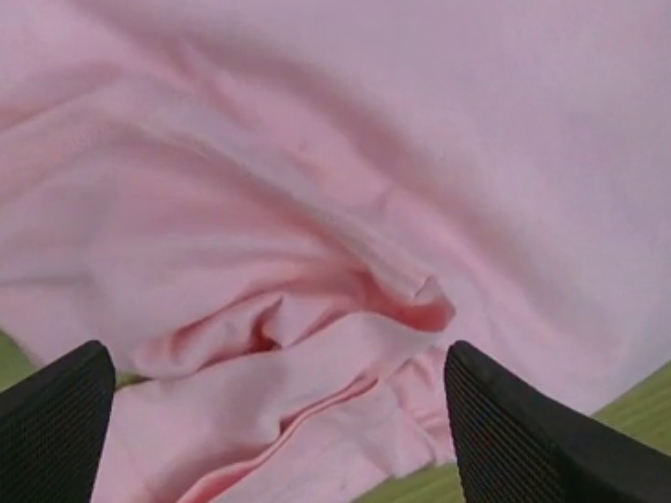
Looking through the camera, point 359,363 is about 27.1 centimetres away.
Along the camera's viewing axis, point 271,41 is 25.3 centimetres out.
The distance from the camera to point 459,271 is 30.8 centimetres.
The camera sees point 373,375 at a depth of 27.9 centimetres.
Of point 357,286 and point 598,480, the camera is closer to point 598,480.
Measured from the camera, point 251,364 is 26.3 centimetres away.
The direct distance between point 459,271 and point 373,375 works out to 6.2 centimetres.
